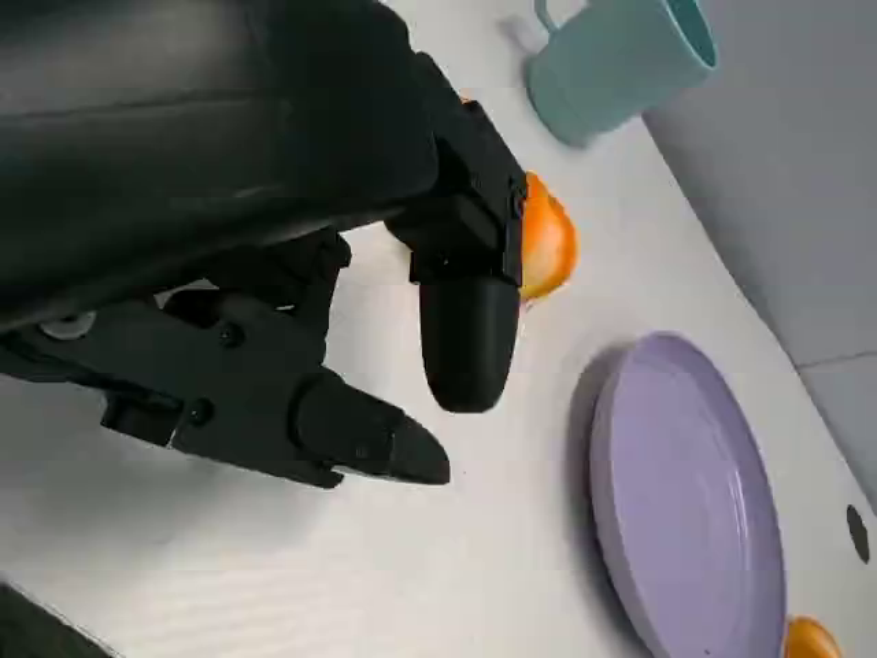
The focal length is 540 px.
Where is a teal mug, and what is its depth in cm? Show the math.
Location: (615, 55)
Opposite edges: (524, 73), (710, 73)
Apparent size = 710 - 524 = 186 px
True size ≈ 11.3 cm
Depth = focal length · true size / apparent size = 540 · 11.3 / 186 = 32.8 cm
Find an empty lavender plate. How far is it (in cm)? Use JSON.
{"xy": [687, 492], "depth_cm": 32.8}
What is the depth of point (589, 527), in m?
0.261
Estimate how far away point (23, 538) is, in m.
0.125
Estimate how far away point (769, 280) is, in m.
0.541
